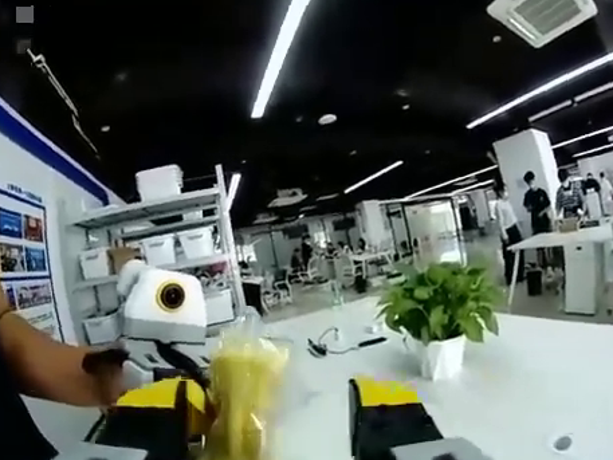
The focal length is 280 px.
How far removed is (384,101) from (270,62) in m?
1.55

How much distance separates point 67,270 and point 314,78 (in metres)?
2.84

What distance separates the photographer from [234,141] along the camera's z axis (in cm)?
339.5

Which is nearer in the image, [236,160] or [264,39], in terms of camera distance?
[264,39]

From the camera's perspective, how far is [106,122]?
2.17 m

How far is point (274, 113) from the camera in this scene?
296.5 cm

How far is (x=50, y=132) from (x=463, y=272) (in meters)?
2.94

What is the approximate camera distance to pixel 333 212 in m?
5.84

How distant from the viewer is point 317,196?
5.62m

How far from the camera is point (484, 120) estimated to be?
3.31m

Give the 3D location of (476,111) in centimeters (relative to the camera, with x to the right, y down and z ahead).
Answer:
(246.7, -172.1, 326.0)

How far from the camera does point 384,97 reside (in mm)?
2923

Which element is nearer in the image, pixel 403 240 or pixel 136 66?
pixel 136 66

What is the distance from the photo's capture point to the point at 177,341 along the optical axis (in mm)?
206

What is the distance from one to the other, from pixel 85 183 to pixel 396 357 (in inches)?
128.32

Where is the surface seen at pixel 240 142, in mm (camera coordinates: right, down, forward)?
(-820, -1144, 3480)

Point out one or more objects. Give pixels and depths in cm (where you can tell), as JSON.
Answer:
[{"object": "white table", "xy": [590, 384]}, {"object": "potted plant", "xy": [440, 306], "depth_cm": 58.8}]

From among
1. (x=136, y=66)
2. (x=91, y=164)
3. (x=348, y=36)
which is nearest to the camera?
(x=136, y=66)
